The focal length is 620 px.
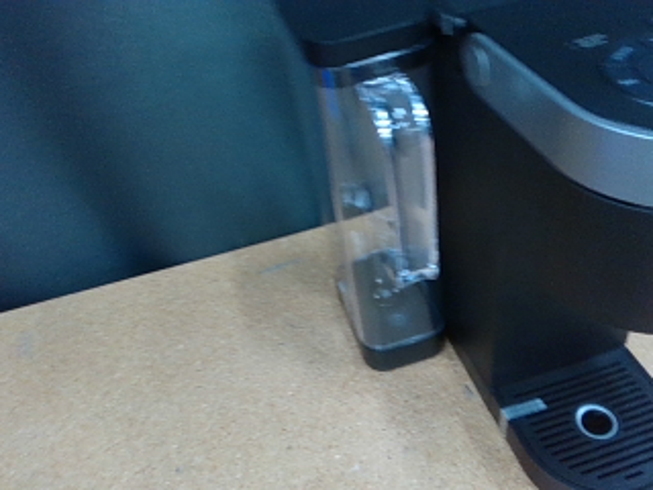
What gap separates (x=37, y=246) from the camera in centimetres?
64.3

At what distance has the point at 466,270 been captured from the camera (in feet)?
1.485

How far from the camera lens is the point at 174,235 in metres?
0.671

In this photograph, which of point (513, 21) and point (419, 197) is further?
point (419, 197)

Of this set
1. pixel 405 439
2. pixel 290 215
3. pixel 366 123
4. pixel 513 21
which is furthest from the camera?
pixel 290 215

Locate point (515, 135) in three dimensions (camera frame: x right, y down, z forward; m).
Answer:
(0.090, -0.055, 0.318)

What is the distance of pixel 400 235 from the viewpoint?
39.7 centimetres

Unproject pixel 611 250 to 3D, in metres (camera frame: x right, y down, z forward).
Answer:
(0.125, 0.003, 0.287)

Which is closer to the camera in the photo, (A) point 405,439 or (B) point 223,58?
(A) point 405,439

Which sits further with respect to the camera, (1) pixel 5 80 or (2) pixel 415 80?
(1) pixel 5 80

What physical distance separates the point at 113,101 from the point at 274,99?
14.6cm

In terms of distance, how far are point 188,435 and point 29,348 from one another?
0.699 ft

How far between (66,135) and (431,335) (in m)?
0.377

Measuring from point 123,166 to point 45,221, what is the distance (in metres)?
0.101

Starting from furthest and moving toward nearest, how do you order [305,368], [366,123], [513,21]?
[305,368]
[366,123]
[513,21]

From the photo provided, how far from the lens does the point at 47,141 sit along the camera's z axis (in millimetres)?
578

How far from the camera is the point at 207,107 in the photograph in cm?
58.9

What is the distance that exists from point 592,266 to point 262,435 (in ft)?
1.055

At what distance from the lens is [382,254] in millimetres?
452

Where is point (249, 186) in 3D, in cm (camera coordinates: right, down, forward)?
(-9.1, -6.0, 65.5)

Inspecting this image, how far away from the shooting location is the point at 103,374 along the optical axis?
1.931ft

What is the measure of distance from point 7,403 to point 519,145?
1.678 feet

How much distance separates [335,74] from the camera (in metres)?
0.360
